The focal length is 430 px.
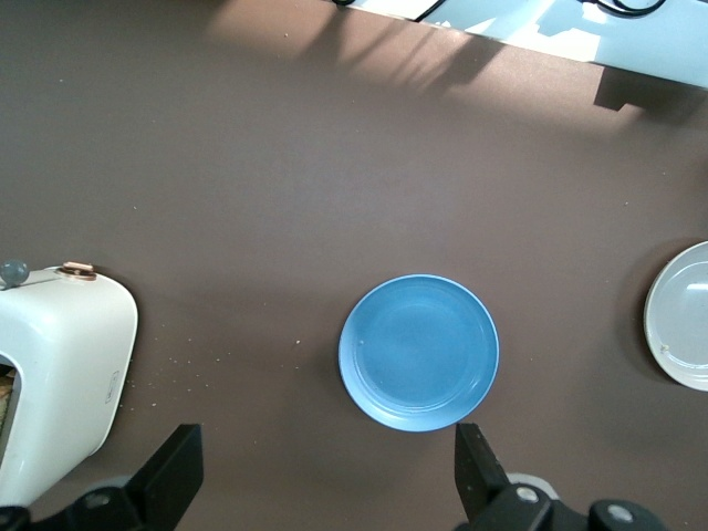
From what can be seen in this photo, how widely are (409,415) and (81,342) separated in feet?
1.237

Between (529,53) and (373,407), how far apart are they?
487 mm

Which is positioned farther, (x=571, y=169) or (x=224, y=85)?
(x=571, y=169)

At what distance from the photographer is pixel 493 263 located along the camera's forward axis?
0.552m

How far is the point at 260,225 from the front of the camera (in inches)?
20.89

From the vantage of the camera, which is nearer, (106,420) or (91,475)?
(106,420)

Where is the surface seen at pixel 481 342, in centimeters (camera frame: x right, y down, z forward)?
(15.8, 9.2, 54.4)

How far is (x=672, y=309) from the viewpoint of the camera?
0.560 metres

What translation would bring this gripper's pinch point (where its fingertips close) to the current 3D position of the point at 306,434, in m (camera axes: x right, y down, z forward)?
(-0.055, 0.151, 0.390)

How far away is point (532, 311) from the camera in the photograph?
56.0cm

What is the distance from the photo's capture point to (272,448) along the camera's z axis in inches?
21.76

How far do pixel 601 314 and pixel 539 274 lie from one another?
0.336 feet

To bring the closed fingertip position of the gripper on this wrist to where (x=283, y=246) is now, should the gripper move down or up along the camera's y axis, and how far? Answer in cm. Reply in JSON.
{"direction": "up", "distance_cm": 9.2}

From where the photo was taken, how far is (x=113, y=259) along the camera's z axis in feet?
1.716

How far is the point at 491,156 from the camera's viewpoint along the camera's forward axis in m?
0.542

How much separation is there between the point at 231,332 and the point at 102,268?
0.576 feet

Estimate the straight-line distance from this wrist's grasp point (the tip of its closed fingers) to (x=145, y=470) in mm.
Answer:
68

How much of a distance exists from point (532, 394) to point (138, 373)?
51.0 cm

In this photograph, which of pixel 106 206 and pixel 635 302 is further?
pixel 635 302

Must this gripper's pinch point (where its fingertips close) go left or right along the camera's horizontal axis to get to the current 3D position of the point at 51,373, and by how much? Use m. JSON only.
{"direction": "left", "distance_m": 0.261}

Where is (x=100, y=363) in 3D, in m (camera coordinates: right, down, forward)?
(-0.271, 0.098, 0.447)

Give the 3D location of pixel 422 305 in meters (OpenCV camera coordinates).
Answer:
(0.081, 0.045, 0.543)

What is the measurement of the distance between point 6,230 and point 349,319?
42.8cm

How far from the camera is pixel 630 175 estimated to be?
0.554 meters

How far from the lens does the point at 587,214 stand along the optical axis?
1.819ft
